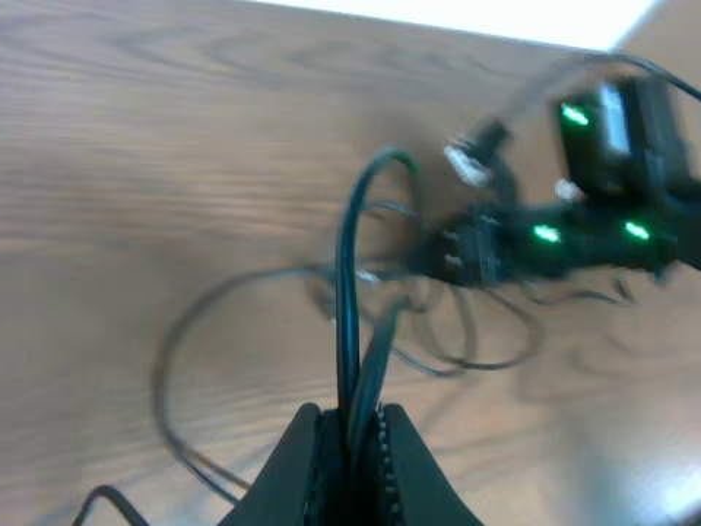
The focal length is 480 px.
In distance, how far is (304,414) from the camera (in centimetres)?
8.6

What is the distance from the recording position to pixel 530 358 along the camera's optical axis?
1.692 ft

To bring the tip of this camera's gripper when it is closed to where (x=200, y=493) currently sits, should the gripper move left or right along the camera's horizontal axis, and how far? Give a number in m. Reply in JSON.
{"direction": "left", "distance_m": 0.109}

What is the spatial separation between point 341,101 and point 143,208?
28.4cm

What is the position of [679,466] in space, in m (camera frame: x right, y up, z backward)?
(0.369, -0.228, -0.522)

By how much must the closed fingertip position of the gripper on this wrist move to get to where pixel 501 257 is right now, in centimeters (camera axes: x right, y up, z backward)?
(11.7, 3.8, -27.0)

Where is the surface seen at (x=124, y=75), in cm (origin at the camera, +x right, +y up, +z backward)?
(-23.5, 19.6, -49.3)

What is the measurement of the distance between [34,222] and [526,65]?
2.517 feet

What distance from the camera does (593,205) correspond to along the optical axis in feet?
1.07

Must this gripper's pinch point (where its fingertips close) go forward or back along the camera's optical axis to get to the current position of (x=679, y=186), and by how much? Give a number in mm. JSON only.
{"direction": "forward", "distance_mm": 184}

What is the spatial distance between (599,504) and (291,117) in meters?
0.52

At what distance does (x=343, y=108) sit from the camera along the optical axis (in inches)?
23.25

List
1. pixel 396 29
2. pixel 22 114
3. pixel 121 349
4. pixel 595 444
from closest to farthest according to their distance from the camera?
1. pixel 121 349
2. pixel 22 114
3. pixel 595 444
4. pixel 396 29

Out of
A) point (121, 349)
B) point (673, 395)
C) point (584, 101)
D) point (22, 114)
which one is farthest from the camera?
point (673, 395)

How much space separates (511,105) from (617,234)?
0.49 metres

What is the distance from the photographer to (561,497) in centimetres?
45.1

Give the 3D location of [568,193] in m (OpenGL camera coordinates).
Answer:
(0.161, 0.051, -0.347)

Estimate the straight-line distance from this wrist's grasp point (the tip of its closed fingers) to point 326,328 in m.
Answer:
0.35

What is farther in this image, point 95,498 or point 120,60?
point 120,60

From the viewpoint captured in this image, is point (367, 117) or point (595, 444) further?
point (367, 117)

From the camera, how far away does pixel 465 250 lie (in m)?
0.36

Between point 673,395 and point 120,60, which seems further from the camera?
point 673,395

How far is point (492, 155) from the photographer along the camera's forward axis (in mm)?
400

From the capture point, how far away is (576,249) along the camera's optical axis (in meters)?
0.33

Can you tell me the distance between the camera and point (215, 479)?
353 millimetres

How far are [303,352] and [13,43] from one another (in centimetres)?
41.4

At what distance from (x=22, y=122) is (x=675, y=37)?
3.221 ft
